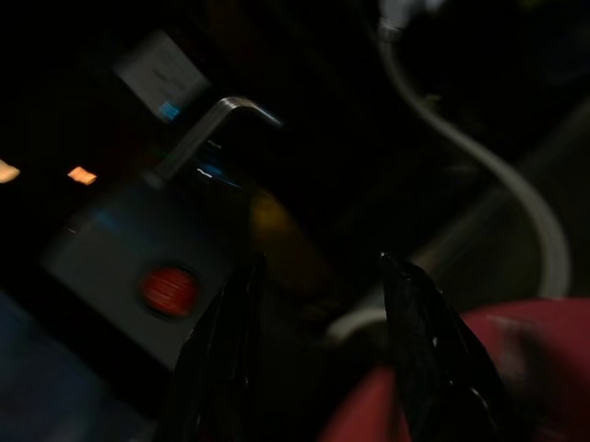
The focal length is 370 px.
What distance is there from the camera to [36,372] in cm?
36.6

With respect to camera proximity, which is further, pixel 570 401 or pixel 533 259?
pixel 533 259

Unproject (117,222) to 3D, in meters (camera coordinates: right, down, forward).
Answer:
(-0.142, -0.003, 0.287)

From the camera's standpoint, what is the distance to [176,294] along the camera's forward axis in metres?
0.295

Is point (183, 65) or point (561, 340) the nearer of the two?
point (561, 340)

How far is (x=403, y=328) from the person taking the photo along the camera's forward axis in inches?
3.40

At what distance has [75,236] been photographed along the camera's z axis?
28.2cm

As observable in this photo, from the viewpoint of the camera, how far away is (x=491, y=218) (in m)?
0.436

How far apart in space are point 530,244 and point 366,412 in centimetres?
33.7

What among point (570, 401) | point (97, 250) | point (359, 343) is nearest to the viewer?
point (570, 401)

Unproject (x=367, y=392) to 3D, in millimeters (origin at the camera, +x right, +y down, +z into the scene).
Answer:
(41, 100, 221)

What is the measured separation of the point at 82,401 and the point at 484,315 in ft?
1.294

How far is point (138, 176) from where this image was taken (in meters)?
0.296

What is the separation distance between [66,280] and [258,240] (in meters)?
0.222

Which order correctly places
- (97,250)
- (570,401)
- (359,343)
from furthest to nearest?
(359,343), (97,250), (570,401)

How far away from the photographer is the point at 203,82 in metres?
0.469

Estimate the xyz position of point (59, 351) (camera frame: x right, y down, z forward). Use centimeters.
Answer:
(-25.8, 13.5, 39.2)

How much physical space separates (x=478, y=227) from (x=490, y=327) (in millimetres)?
279

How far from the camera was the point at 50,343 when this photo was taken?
1.280 feet

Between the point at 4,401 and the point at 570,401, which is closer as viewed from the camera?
the point at 570,401

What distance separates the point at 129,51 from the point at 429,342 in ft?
1.649

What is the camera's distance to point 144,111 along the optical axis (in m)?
0.457

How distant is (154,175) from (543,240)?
0.433 metres
